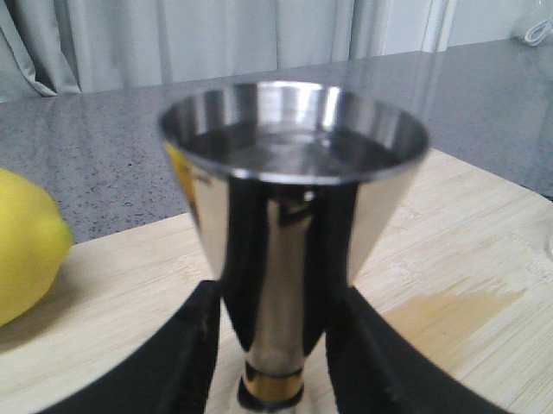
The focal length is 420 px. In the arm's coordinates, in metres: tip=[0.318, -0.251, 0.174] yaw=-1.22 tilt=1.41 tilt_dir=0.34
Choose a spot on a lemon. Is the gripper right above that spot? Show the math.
Lemon: pixel (35, 235)
Where the gripper would land: (275, 310)
Gap right in the image ~ -0.084 m
Gap up in the image ~ 0.041 m
Image right, in the arm's axes = (cos(yaw), sin(yaw)) = (cos(-1.22), sin(-1.22)) = (0.344, -0.939)
Image up, in the arm's axes = (-sin(yaw), cos(yaw)) = (0.939, 0.344)
Move = gap right * image right + gap up * image up = -0.084 * (0.344, -0.939) + 0.041 * (0.939, 0.344) = (0.010, 0.093) m
Goal = tip + move = (0.318, -0.251) + (0.010, 0.093) = (0.328, -0.158) m
Length of the move = sqrt(0.010**2 + 0.093**2) = 0.094 m
Lined up (within 0.02 m)? 0.094 >= 0.02, so no
